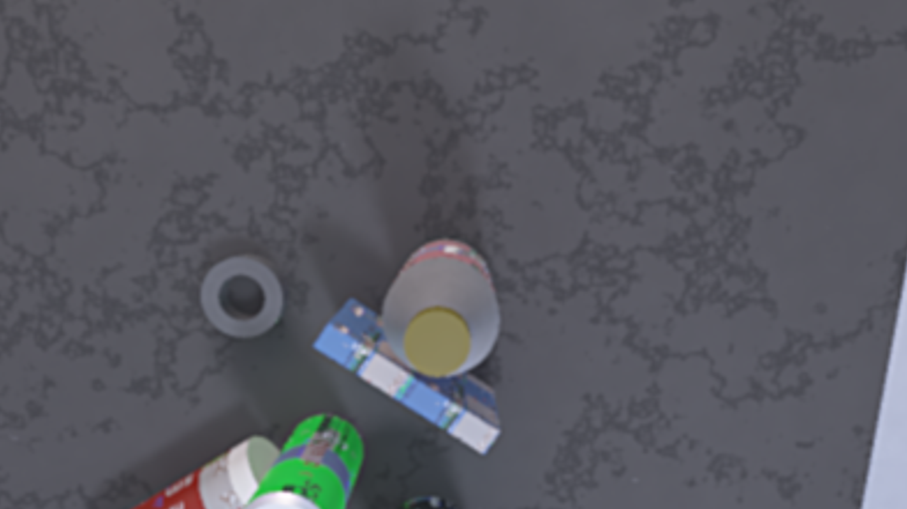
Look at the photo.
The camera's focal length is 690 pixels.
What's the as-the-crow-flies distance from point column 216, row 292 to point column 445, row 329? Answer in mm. approx. 229 millimetres
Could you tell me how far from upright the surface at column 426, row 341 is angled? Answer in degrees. approx. 90°
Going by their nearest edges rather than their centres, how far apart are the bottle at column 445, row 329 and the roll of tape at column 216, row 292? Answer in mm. approx. 80 millimetres
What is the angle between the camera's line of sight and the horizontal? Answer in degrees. approx. 84°
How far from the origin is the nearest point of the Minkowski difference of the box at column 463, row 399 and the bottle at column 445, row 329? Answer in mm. approx. 15 millimetres
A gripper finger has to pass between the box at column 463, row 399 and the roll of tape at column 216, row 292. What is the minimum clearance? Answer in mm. approx. 37 millimetres
